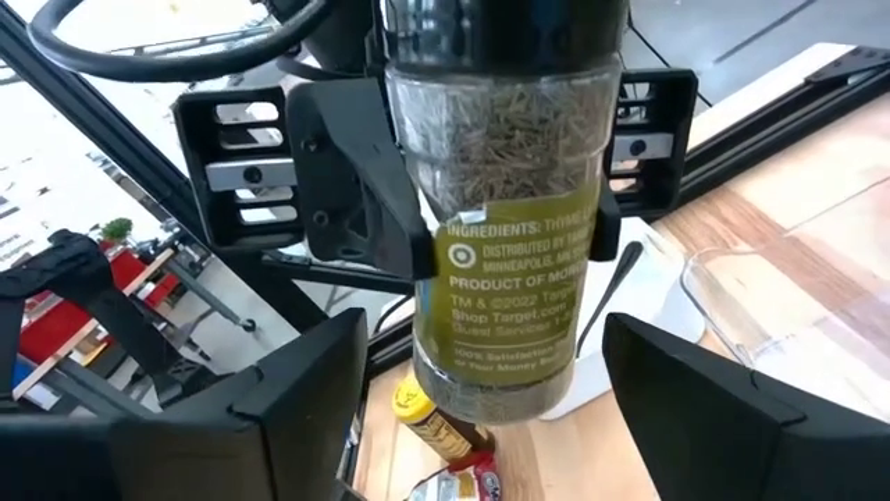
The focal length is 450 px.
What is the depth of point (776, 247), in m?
0.42
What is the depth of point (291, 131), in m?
0.14
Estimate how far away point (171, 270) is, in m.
3.60
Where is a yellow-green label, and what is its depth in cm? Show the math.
Pixel: (498, 298)
Endpoints: (439, 267), (580, 290)
Size in pixels = √((580 - 439)² + (290 - 267)²) = 143 px
Physical size ≈ 3.1 cm
Depth = focal length × physical size / size in pixels = 450 × 3.1 / 143 = 9.8 cm
